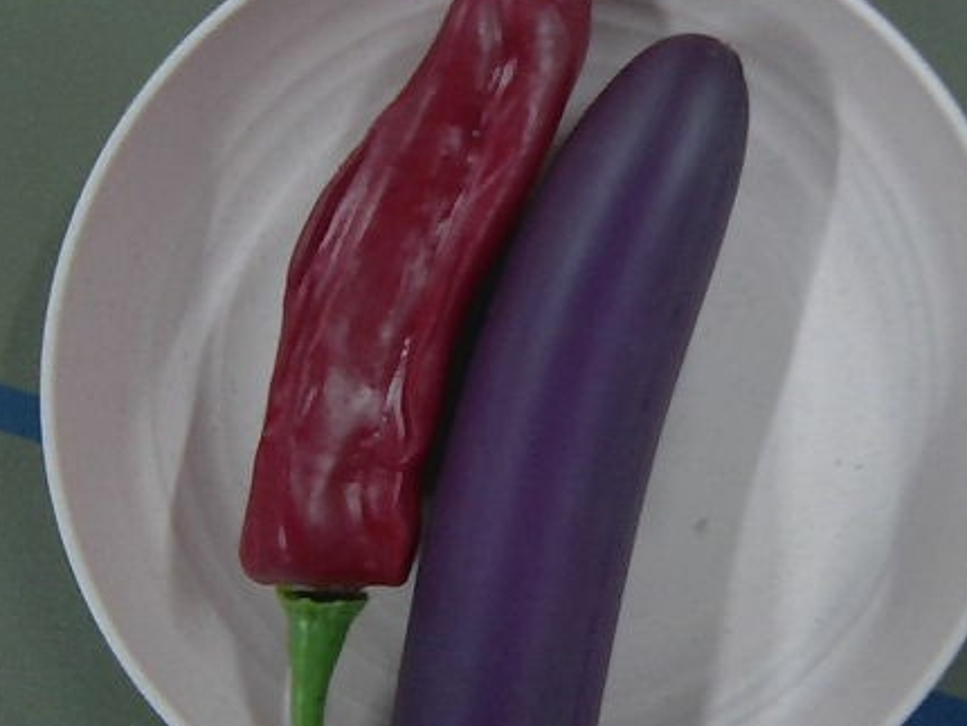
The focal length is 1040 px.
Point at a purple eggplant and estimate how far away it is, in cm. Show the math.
Location: (585, 331)
Endpoints: (446, 447), (641, 494)
Size in the image = √((641 - 446)² + (494 - 447)²) = 201 px
Actual size ≈ 3.7 cm
Distance = focal length · actual size / size in the image = 1040 · 3.7 / 201 = 19.1 cm
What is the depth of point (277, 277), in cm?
23.0
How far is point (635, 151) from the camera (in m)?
0.20
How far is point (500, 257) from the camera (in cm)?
20.2
